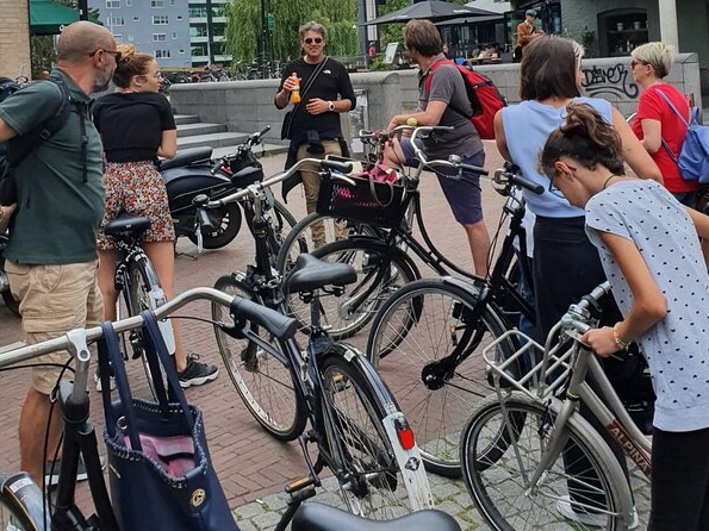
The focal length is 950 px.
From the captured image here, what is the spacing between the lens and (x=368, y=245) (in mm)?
5324

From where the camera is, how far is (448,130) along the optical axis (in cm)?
604

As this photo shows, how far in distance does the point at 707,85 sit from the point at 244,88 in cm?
1147

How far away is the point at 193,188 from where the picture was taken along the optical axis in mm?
9043

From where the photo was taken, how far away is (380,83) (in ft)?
49.1

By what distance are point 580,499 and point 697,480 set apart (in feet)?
2.59

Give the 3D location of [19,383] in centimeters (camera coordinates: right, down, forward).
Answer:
(-212, 75, 602)

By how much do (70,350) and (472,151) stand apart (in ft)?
13.0

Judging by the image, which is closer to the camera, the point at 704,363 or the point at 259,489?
the point at 704,363

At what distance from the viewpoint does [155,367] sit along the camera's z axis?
9.00ft

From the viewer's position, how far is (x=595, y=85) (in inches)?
596

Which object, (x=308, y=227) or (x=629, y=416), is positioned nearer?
(x=629, y=416)

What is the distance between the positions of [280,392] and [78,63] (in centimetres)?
185

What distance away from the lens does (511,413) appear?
348 centimetres

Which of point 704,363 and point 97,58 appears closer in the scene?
point 704,363

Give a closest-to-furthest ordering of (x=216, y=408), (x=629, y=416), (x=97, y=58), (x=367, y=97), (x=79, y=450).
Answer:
1. (x=79, y=450)
2. (x=629, y=416)
3. (x=97, y=58)
4. (x=216, y=408)
5. (x=367, y=97)

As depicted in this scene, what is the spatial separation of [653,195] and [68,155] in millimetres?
2431

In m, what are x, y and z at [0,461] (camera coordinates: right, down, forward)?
(-1.79, 0.99, 4.82)

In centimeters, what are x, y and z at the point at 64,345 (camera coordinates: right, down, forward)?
(-79, 22, 261)

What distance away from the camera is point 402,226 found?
521 cm

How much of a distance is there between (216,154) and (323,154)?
26.5 ft

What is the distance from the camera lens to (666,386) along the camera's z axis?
108 inches

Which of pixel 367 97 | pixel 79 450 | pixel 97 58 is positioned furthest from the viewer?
pixel 367 97
